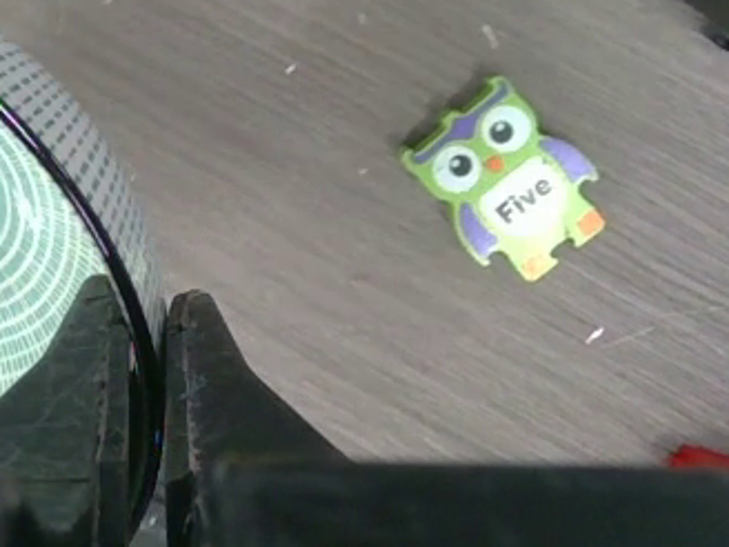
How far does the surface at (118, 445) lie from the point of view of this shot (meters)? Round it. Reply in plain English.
In this image, the depth of the surface at (118, 445) is roughly 0.09 meters.

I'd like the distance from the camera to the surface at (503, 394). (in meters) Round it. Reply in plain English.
The surface at (503, 394) has a depth from the camera of 0.41 meters.

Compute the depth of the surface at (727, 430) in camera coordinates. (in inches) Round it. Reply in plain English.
The depth of the surface at (727, 430) is 16 inches.

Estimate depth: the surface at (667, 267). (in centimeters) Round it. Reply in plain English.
From the viewpoint of this photo, the surface at (667, 267) is 40 centimeters away.

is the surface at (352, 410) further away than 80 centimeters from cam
nope

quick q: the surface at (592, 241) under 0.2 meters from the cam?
nope

